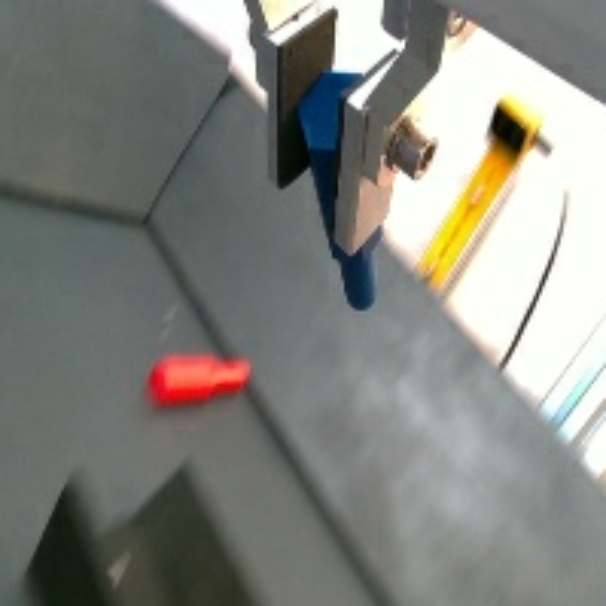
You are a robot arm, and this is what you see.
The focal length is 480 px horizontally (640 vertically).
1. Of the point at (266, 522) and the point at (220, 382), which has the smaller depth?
point at (266, 522)
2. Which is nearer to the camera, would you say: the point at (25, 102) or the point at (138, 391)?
point at (138, 391)
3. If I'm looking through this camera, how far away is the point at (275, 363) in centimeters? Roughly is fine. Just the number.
47
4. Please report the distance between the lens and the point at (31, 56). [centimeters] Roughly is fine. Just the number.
43
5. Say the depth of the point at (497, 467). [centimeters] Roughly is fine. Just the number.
42
